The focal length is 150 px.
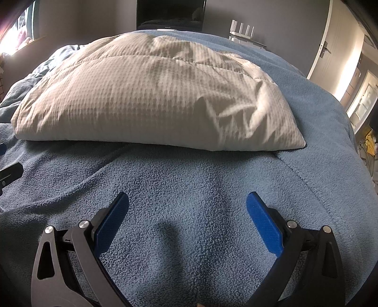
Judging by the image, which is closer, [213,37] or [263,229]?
[263,229]

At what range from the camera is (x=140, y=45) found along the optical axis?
0.17 m

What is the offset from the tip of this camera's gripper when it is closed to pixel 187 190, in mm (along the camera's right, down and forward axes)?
(-3, 0, 14)

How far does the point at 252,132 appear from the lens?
159mm

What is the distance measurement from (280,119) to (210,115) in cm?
10.0

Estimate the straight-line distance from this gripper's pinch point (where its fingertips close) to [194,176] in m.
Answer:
0.03

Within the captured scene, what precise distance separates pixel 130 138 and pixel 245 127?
0.434 ft

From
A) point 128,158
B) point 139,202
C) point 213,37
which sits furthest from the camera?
point 213,37

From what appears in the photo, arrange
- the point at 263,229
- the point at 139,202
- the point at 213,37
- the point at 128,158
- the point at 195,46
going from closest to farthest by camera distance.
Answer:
the point at 263,229 < the point at 139,202 < the point at 128,158 < the point at 195,46 < the point at 213,37

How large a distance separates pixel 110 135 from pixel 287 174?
211 mm

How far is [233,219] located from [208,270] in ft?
0.18

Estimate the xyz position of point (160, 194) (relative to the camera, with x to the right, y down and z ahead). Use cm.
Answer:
(-2.9, 4.0, 13.8)

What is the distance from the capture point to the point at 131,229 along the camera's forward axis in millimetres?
109

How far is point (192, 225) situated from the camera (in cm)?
11.8

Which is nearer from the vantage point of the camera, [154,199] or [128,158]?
[154,199]

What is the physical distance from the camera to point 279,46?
1.10 m

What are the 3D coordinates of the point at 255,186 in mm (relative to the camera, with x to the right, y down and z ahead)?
(74, 37, 149)

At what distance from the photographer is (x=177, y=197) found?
137 millimetres

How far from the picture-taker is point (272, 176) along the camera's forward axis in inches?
5.92

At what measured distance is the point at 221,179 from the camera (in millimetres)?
156

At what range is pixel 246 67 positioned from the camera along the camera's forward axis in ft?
0.76

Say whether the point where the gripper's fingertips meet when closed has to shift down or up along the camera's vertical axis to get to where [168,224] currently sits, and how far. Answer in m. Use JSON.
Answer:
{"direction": "down", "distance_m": 0.026}

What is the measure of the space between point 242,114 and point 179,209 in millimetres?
125

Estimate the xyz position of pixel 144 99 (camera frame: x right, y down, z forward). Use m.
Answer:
(-0.046, -0.055, 0.137)

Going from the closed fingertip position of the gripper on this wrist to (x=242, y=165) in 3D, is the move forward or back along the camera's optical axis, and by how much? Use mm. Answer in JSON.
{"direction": "forward", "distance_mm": 42}

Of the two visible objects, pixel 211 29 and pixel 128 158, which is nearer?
pixel 128 158

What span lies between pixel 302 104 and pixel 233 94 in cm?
25.7
